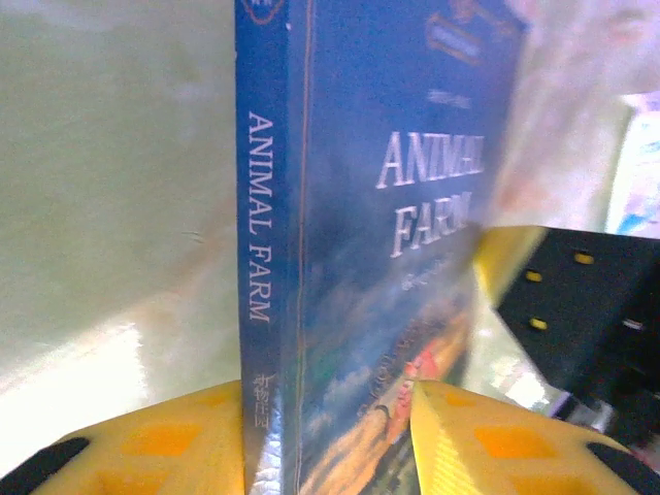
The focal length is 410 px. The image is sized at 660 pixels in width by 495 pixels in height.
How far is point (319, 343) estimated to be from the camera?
0.088 meters

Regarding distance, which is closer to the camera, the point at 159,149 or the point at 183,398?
the point at 183,398

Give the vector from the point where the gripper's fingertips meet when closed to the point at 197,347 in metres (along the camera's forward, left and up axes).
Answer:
(0.027, 0.041, 0.000)

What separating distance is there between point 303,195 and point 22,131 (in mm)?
63

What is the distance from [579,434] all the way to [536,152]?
0.580 ft

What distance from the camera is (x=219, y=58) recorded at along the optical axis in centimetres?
10.3

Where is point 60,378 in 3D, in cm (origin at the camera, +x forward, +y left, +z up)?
(10.1, 6.8, -3.3)

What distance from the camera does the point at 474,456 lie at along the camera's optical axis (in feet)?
0.199

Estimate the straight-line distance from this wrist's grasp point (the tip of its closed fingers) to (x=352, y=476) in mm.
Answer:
49

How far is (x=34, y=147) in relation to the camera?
0.280 ft

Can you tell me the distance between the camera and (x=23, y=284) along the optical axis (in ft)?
0.299

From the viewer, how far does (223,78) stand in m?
0.105

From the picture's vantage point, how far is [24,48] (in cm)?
8.0

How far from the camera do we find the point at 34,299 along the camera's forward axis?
0.306 ft

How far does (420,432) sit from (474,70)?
0.116 metres

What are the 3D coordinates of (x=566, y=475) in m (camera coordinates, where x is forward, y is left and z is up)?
(0.058, -0.034, -0.033)

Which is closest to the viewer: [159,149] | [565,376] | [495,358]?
[159,149]

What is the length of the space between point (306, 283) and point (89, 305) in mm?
60

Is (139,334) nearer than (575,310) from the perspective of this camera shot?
Yes

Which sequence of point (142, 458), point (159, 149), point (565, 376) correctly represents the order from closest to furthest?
point (142, 458)
point (159, 149)
point (565, 376)

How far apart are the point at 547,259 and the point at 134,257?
13.5 centimetres

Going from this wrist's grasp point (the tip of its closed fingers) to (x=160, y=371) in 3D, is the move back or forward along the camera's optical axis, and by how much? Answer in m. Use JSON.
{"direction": "forward", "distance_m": 0.022}

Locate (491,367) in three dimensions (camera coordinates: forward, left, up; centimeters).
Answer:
(24.5, -9.8, -7.3)

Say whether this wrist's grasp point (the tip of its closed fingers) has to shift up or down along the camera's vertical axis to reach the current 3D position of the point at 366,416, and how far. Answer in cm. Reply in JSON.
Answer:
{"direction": "down", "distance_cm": 2.0}

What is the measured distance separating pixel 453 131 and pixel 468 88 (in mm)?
18

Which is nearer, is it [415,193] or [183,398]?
[183,398]

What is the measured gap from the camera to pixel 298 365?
0.082m
